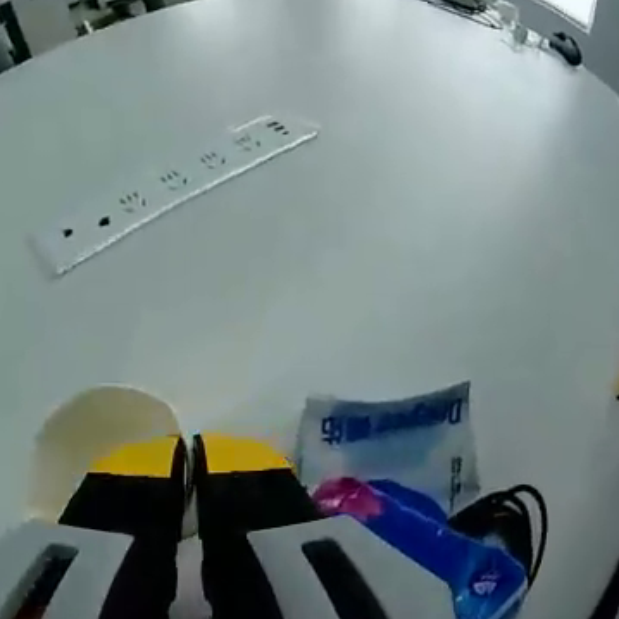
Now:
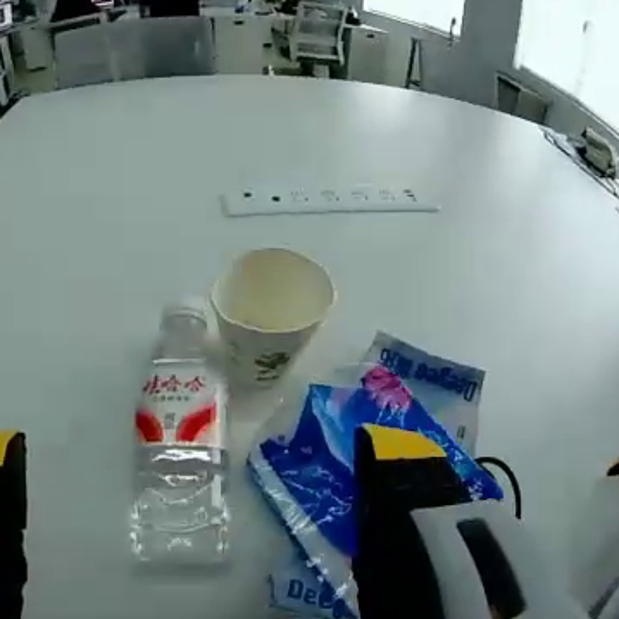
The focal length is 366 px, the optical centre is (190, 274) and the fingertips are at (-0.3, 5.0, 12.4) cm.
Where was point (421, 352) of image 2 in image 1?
[378, 404]
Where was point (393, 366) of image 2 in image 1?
[345, 434]
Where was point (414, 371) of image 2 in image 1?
[375, 427]
